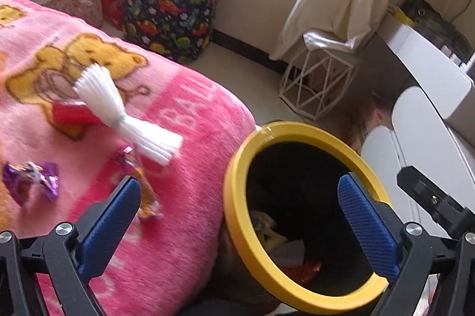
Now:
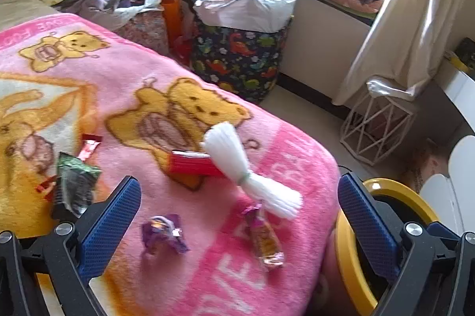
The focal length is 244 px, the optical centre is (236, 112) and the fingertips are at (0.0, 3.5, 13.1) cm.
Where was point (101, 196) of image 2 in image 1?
out of view
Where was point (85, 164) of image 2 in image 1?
out of view
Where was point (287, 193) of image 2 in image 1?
[162, 136]
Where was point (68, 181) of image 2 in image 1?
out of view
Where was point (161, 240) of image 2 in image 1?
[27, 184]
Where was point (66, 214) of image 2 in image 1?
out of view
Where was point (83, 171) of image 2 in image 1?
out of view
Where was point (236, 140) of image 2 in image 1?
[108, 83]
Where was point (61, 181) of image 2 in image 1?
out of view
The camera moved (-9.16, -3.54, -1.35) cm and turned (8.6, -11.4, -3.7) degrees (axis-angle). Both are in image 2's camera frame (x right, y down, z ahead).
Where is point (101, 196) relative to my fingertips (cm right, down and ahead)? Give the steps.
In image 1: out of view, so can't triangulate
Estimated depth: about 22.0 cm
Right of the camera: about -14.4 cm
Down from the camera: about 9.0 cm
From the fingertips = (right, down, depth) - fingertips = (-14.4, 9.0, 22.0) - (0.0, 3.5, 13.1) = (-14.4, 5.5, 8.9) cm
Would the fingertips close on that exact spot? no
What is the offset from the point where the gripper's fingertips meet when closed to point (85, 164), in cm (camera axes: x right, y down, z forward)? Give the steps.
In image 1: out of view, so can't triangulate
Estimated depth: about 21.9 cm
Right of the camera: about -16.0 cm
Down from the camera: about 5.5 cm
From the fingertips = (right, down, depth) - fingertips = (-16.0, 5.5, 21.9) - (0.0, 3.5, 13.1) = (-16.0, 2.0, 8.8) cm
Would the fingertips close on that exact spot? no
